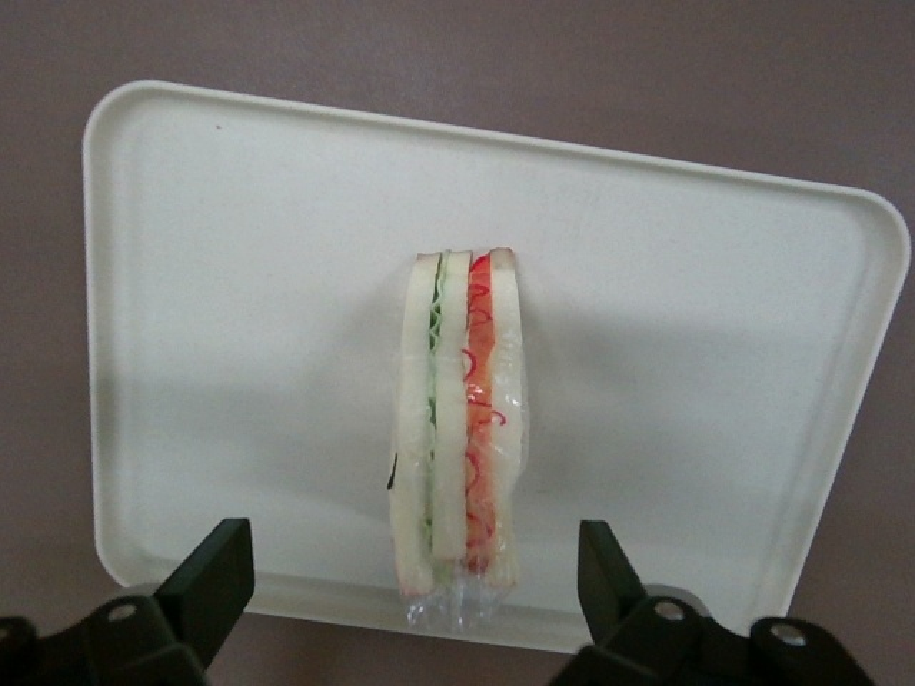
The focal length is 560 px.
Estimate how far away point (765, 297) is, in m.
0.265
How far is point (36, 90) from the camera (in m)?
0.248
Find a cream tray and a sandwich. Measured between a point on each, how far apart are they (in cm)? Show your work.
Cream tray: at (230, 316), depth ≈ 27.1 cm
Sandwich: at (461, 436), depth ≈ 20.3 cm
Difference across the image ≈ 12.3 cm
Depth difference = 27.1 − 20.3 = 6.8 cm
Distance = √(difference across the image² + depth difference²) = √(12.3² + 6.8²) = 14.1 cm
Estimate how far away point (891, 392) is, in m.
0.277
